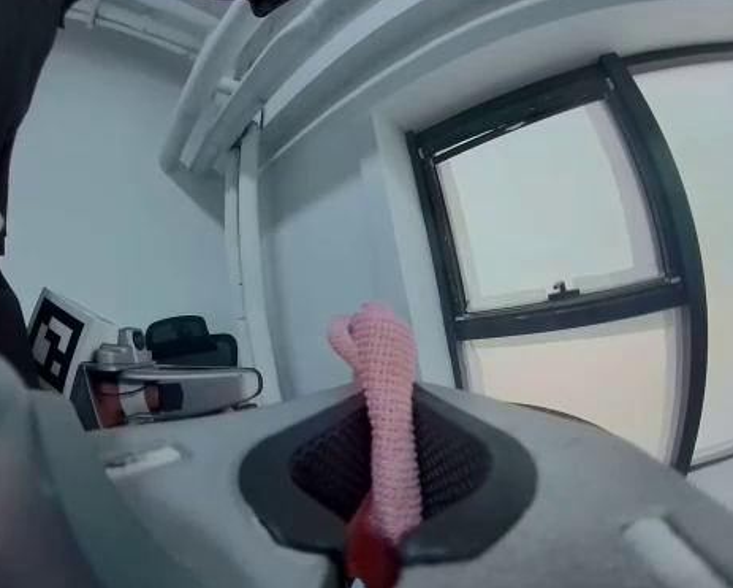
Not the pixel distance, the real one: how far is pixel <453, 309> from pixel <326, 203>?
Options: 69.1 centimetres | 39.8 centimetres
69.1 centimetres

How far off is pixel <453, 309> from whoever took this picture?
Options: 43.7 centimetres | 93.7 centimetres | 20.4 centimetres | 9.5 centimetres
93.7 centimetres

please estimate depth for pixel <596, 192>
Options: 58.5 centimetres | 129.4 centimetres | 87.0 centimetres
58.5 centimetres

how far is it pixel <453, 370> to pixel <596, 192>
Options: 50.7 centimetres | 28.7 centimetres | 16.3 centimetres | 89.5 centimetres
89.5 centimetres

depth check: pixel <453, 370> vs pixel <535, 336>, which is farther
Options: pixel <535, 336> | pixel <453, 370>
pixel <453, 370>

